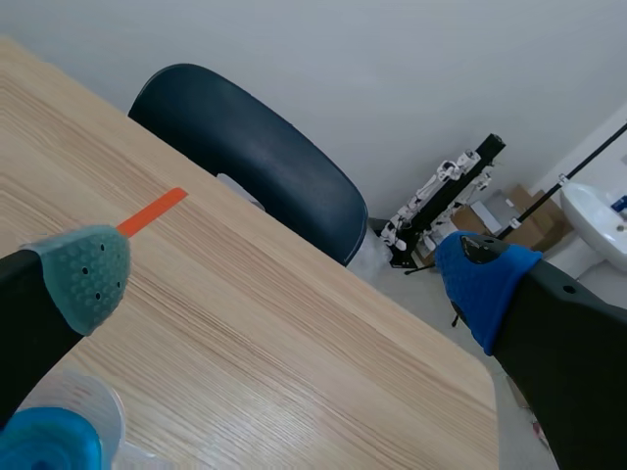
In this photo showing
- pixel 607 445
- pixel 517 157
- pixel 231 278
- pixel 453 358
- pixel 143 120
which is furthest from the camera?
pixel 517 157

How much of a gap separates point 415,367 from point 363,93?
3.426 feet

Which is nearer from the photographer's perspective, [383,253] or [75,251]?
[75,251]

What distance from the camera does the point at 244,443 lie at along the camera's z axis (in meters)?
0.34

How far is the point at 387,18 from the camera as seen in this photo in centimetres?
113.6

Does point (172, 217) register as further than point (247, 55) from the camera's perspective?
No

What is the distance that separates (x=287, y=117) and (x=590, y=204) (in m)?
1.48

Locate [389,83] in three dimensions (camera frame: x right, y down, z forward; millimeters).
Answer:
(240, -514, 1316)

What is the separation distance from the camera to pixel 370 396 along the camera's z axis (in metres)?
0.44

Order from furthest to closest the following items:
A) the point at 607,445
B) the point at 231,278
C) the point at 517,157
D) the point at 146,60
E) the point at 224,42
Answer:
the point at 517,157 > the point at 224,42 > the point at 146,60 > the point at 231,278 > the point at 607,445

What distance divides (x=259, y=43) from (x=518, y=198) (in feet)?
5.22

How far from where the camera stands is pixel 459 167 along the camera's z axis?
1.58m

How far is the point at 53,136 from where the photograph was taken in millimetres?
457

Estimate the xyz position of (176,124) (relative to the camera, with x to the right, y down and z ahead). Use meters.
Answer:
(-0.226, -0.171, 0.603)

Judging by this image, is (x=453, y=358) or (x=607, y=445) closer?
(x=607, y=445)

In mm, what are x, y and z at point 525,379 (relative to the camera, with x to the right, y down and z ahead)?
(46, 33, 85)

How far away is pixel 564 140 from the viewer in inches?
75.04

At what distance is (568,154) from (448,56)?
3.789 ft

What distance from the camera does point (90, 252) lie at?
0.09 m

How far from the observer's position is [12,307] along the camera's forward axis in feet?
0.24

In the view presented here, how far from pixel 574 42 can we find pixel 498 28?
38.8 cm

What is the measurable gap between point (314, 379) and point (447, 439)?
184mm

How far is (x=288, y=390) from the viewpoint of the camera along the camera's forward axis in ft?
1.30
